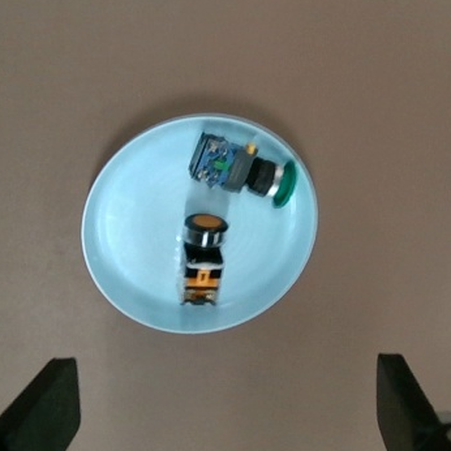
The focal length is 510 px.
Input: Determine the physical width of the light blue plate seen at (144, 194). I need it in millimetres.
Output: Approx. 184mm
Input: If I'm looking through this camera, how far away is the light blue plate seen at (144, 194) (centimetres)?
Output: Approx. 39.3cm
